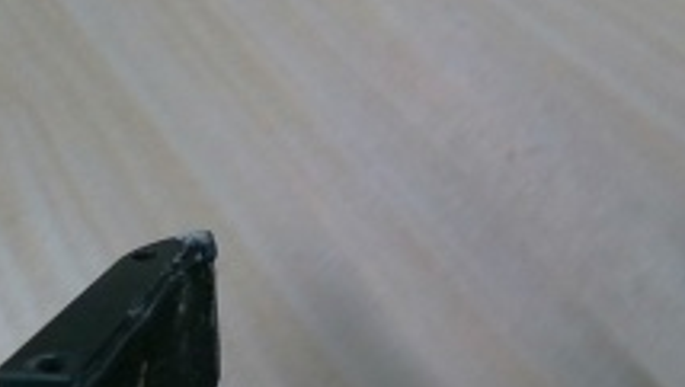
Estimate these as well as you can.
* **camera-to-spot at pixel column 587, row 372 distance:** 122 millimetres
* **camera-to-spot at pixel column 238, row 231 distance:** 149 millimetres
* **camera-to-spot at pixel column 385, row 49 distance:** 163 millimetres
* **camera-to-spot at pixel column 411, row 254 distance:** 139 millimetres
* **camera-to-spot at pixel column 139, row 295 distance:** 77 millimetres
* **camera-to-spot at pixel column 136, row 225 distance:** 155 millimetres
